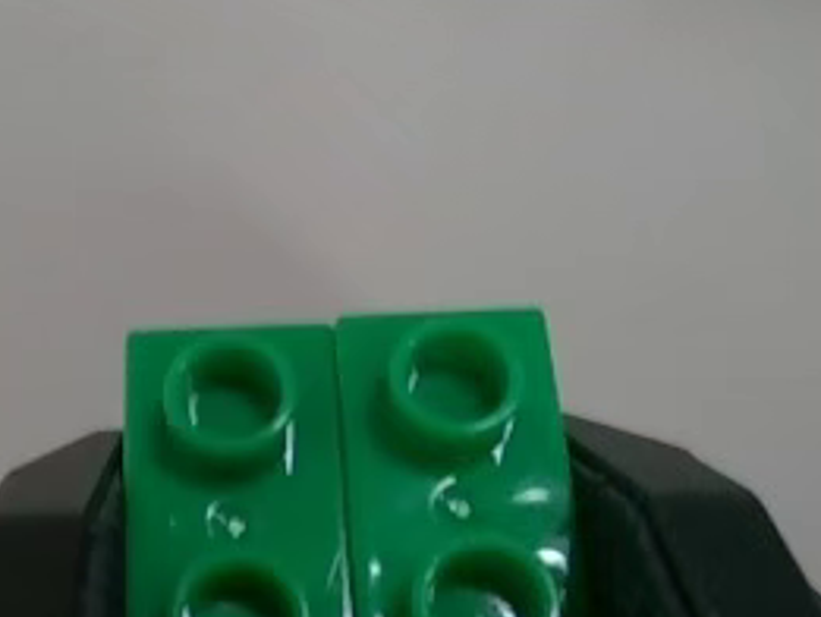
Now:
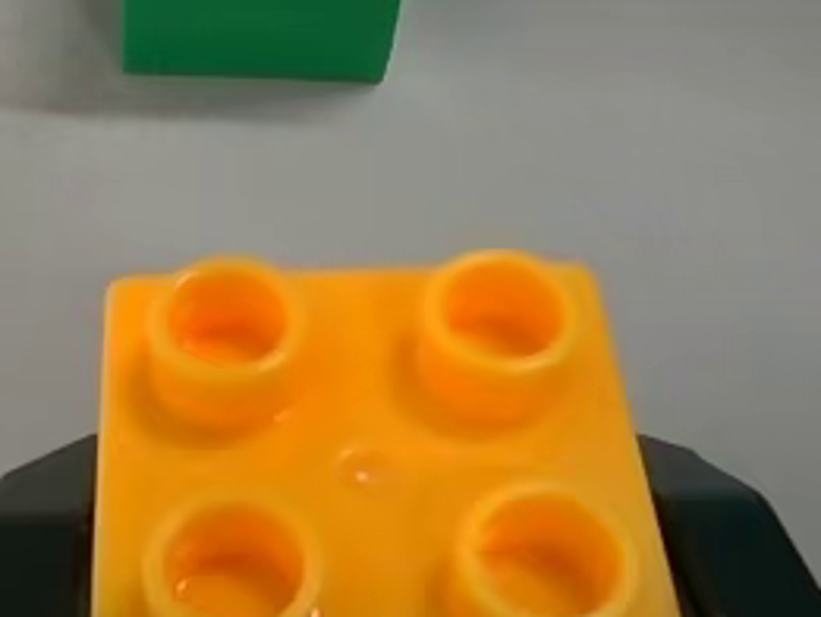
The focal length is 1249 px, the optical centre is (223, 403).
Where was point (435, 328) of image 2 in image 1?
moved
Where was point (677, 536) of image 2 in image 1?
on the gripper
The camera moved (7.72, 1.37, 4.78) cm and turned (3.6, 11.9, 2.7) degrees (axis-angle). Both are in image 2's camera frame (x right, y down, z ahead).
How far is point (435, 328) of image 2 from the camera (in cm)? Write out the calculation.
In image 1: it moved, so can't triangulate
Depth ≈ 7.5 cm
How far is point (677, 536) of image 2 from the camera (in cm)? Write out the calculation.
In image 1: it moves with the camera, so can't triangulate
Depth ≈ 7.5 cm
